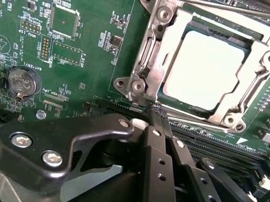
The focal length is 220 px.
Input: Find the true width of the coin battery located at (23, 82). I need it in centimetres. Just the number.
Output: 2.4
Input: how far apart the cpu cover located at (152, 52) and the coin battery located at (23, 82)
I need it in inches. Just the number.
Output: 3.7
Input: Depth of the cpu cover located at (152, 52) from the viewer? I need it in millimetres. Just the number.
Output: 135
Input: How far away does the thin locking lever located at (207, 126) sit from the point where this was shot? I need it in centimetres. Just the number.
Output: 16.1
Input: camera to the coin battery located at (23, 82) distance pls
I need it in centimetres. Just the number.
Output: 15.2
